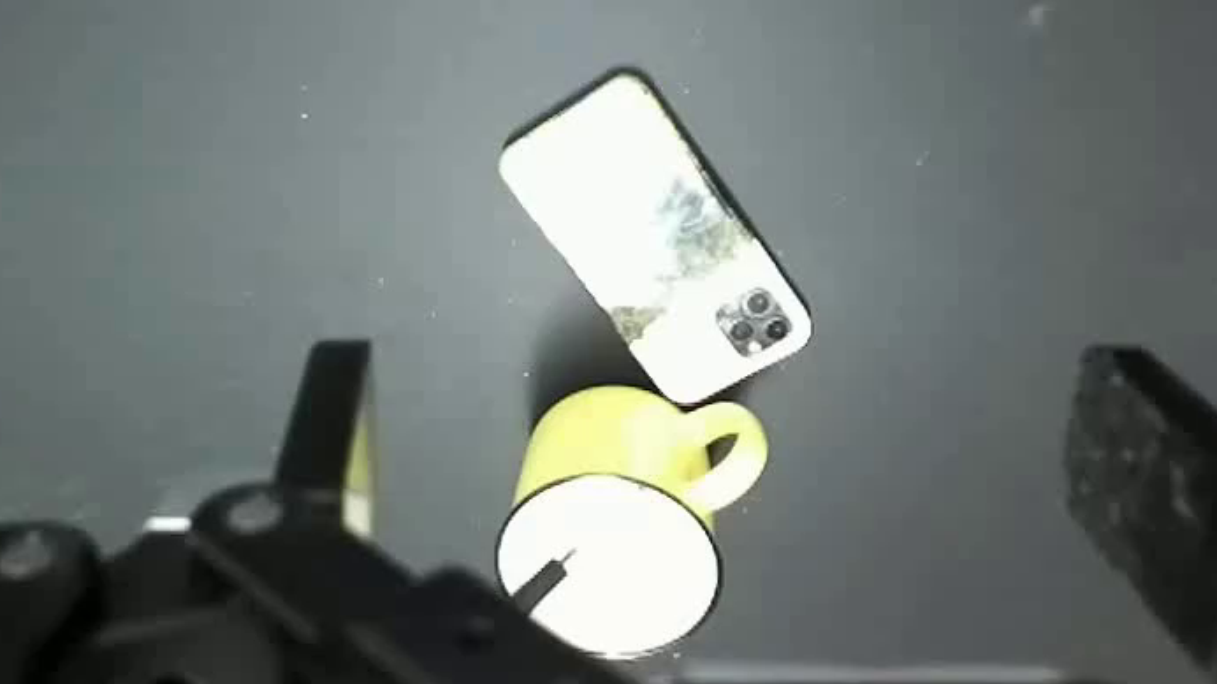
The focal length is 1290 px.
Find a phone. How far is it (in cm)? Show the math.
Position in the image: (609, 180)
Edge pixels: (561, 109), (748, 375)
Apparent span = sqrt((748 - 561)**2 + (375 - 109)**2) = 325 px
Real span ~ 15.0 cm
Depth = focal length * real span / apparent span = 1290 * 15.0 / 325 = 59.5 cm
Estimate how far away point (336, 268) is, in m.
0.603
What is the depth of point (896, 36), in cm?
52.1
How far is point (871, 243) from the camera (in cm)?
55.9
